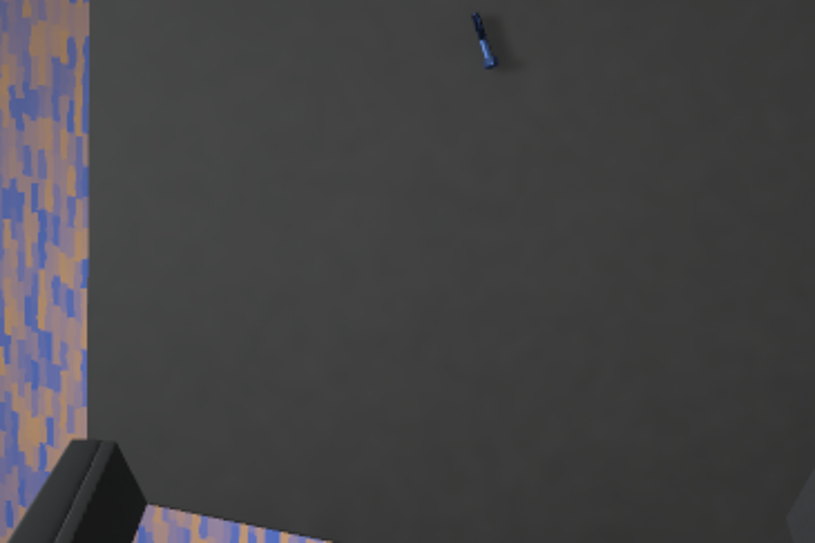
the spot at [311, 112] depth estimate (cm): 28.8
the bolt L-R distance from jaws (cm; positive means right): 0.3
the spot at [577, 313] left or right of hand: right
